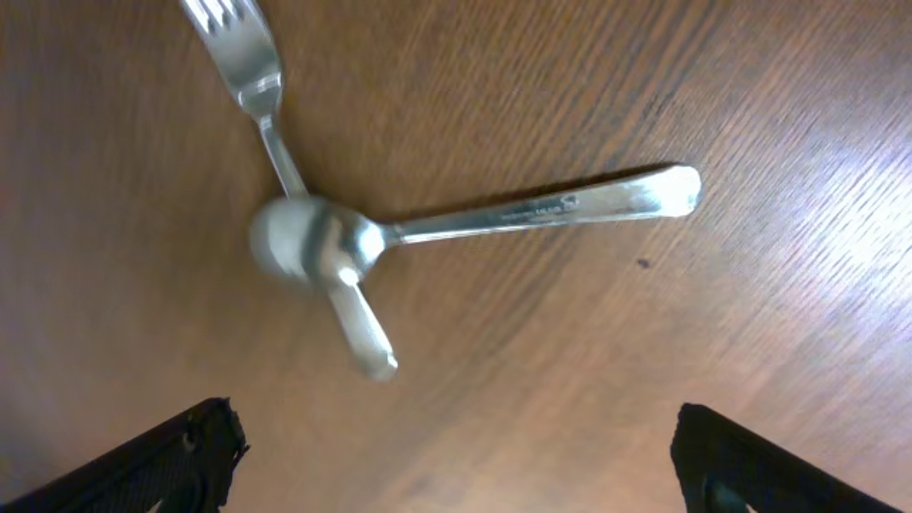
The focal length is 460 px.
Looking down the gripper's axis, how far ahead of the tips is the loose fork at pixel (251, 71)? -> approximately 127 mm
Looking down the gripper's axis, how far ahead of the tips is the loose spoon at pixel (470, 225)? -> approximately 108 mm
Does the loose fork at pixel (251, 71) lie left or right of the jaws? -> left
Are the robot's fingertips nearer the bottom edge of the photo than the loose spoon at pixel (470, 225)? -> yes
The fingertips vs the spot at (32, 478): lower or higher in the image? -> higher
